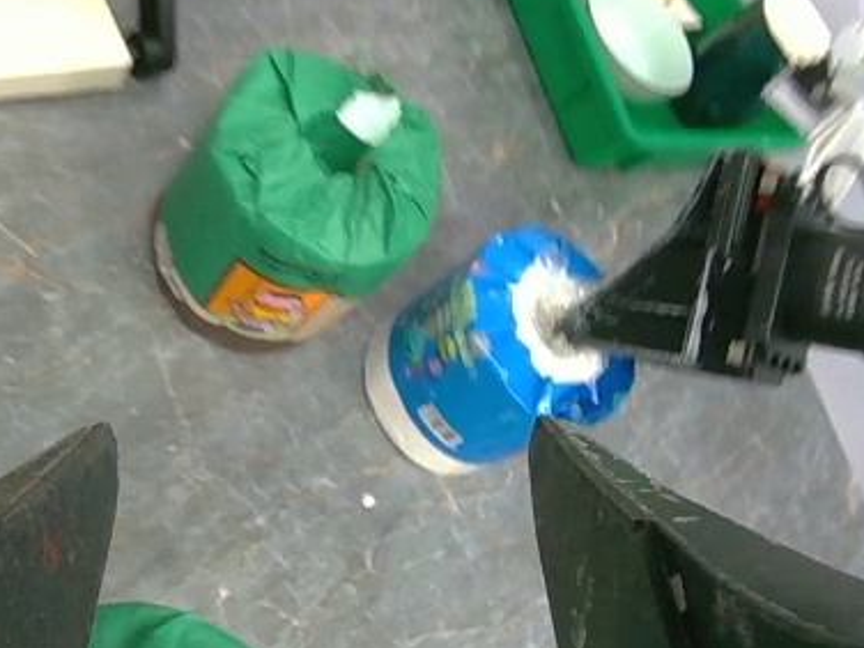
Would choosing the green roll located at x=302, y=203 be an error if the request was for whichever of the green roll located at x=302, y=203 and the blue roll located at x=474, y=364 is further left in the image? no
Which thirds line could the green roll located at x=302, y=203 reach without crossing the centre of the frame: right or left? left
